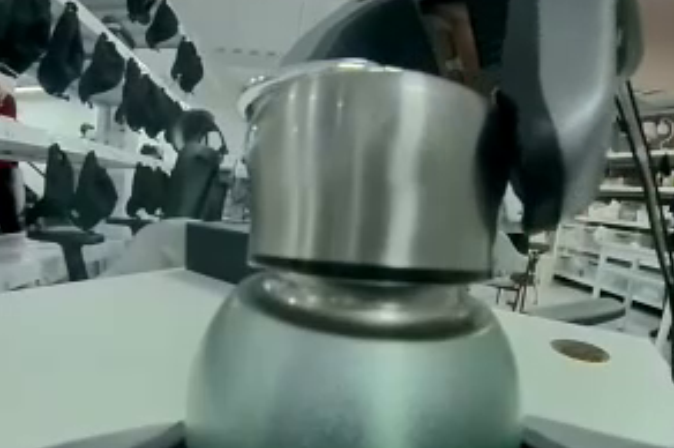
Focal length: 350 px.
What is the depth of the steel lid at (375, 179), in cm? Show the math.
Actual size ≈ 4.0 cm
Endpoints: (366, 275), (386, 66)
Size in pixels = √((386 - 366)² + (275 - 66)²) = 210 px
Depth = focal length × actual size / size in pixels = 350 × 4.0 / 210 = 6.7 cm
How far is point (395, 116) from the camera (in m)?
0.056
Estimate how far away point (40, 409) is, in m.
0.154
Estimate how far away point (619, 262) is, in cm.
354.0
